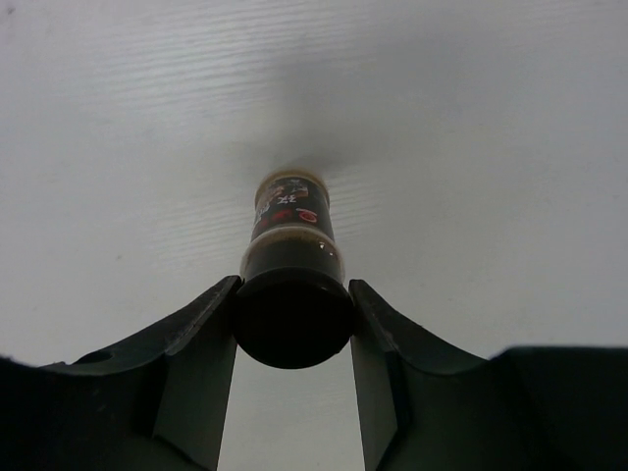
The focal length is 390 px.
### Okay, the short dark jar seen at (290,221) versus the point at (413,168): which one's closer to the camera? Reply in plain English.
I'd say the short dark jar seen at (290,221).

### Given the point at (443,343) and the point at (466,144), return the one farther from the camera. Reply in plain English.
The farther one is the point at (466,144).

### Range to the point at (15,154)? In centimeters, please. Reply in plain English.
Roughly 22 cm from the viewpoint.

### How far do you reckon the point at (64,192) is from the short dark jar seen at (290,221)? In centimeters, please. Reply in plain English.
It's about 16 cm.

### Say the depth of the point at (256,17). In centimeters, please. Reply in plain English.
The depth is 20 cm.

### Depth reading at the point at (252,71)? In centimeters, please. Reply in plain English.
That's 21 cm.

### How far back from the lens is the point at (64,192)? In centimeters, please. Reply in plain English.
That's 23 cm.

